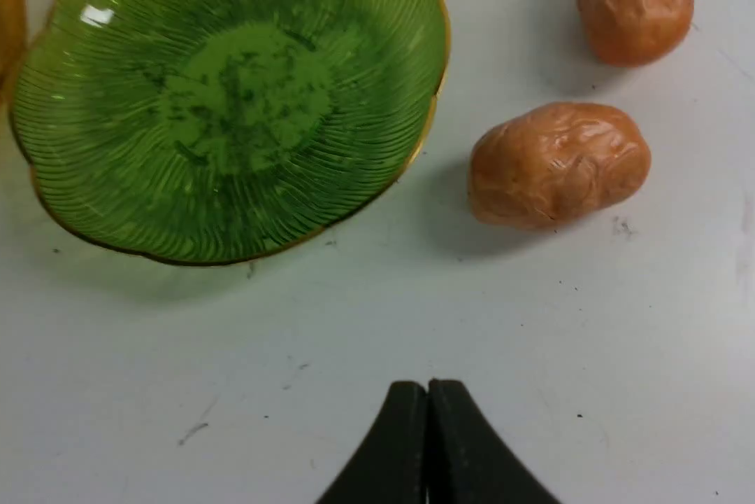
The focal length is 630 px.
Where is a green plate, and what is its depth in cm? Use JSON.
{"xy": [224, 127], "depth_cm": 39.2}
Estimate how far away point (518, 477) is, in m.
0.082
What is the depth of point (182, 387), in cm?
34.2
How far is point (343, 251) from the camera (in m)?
0.362
